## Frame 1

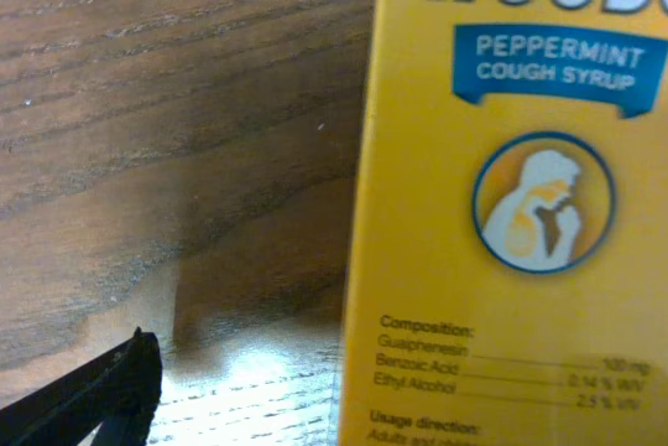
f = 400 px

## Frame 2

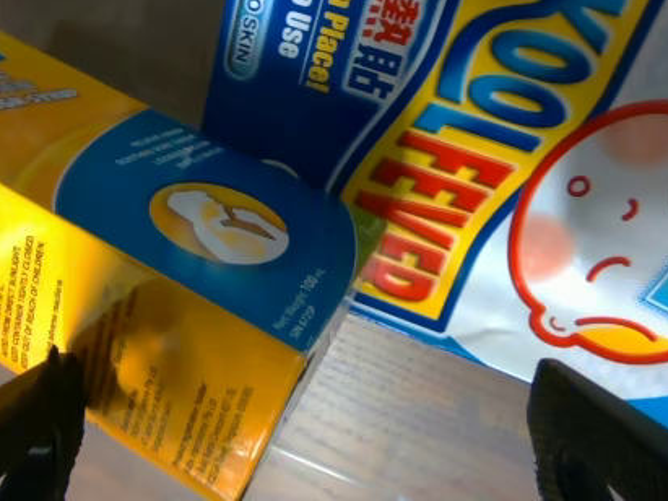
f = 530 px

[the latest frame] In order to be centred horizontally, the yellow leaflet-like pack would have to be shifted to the right.
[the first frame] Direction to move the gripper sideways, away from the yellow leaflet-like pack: left.
